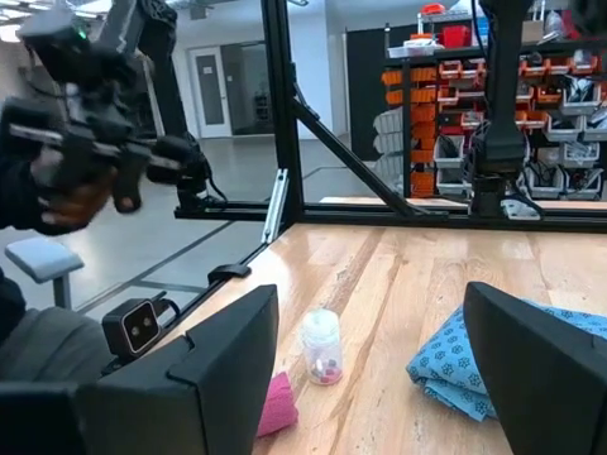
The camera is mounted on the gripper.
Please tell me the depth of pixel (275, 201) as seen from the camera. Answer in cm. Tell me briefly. Pixel (275, 201) has a depth from the camera of 75.7 centimetres.
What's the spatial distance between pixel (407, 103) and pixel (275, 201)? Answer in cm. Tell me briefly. Between pixel (407, 103) and pixel (275, 201), the distance is 204.5 centimetres.
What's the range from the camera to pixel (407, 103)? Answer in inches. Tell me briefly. From the viewpoint of this photo, pixel (407, 103) is 99.5 inches away.
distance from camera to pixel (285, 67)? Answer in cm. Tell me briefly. The camera is separated from pixel (285, 67) by 71.2 centimetres.
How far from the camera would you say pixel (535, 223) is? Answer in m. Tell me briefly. Pixel (535, 223) is at a depth of 0.650 metres.
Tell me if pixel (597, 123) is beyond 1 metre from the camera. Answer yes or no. Yes
